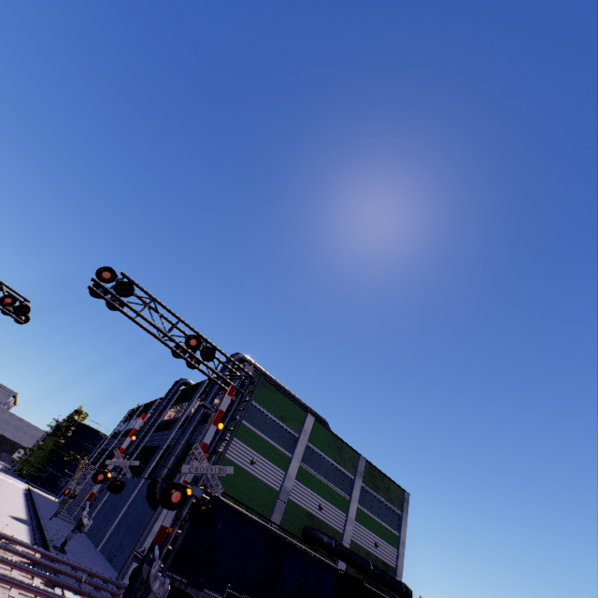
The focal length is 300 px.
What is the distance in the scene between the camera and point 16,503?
1043 inches

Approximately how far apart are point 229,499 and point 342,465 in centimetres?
1227

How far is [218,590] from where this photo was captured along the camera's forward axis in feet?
49.3

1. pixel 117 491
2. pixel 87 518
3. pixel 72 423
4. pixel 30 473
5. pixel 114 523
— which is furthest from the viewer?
pixel 72 423

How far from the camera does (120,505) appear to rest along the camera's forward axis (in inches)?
997

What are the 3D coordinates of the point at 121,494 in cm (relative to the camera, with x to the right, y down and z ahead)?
(-1585, 1752, 2677)

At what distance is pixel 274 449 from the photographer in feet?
83.2

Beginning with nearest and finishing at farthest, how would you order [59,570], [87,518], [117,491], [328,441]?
[59,570] < [87,518] < [117,491] < [328,441]

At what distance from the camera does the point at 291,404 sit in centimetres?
2812

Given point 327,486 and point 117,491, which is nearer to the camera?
point 117,491

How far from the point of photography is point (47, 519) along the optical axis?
933 inches

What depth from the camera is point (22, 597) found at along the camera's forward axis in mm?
8750

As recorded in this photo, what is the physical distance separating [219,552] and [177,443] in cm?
804

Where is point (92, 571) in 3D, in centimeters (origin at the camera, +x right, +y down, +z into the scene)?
(-985, 1297, 1423)

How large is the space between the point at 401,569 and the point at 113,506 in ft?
90.9

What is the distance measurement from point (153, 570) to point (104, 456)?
1742 inches

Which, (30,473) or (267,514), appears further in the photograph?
(30,473)

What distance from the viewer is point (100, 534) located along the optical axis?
78.4 feet

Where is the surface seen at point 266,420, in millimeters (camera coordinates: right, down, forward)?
(-2808, 10541, 26047)

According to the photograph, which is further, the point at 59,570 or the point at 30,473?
the point at 30,473

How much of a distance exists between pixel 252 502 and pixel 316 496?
654 cm

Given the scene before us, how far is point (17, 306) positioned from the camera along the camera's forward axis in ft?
54.2

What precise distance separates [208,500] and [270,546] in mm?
14181
